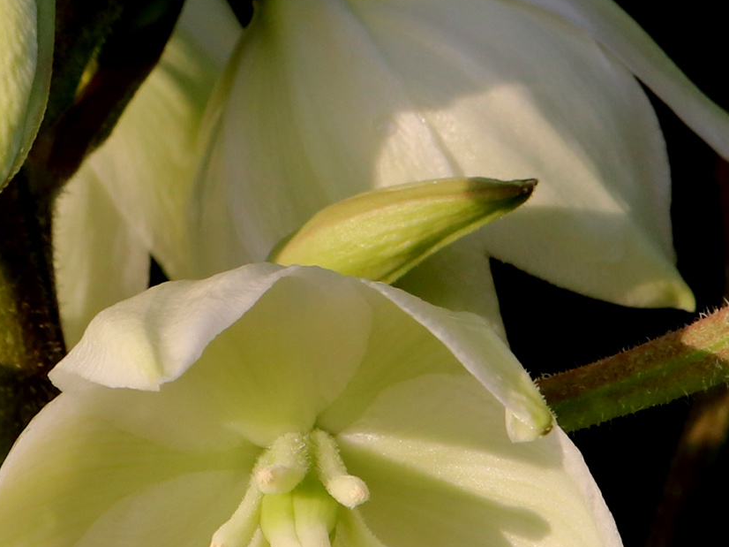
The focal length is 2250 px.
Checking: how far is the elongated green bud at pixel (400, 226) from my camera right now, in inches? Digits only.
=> 7.2
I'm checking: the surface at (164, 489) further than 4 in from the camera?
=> yes
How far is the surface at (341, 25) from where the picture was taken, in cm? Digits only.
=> 22.3
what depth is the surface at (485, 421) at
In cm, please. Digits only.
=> 20.0
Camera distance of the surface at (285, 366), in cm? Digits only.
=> 20.1
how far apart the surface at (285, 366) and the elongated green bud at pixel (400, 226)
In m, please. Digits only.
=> 0.022
